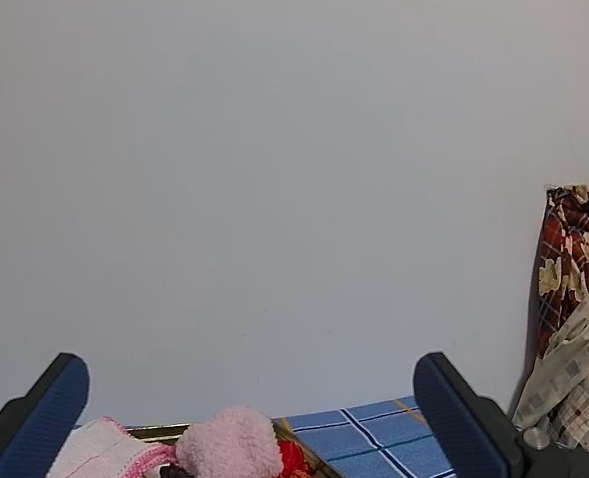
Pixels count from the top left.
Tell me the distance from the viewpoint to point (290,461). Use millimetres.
242mm
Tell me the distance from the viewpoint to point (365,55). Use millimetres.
450mm
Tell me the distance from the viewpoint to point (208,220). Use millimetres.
402mm
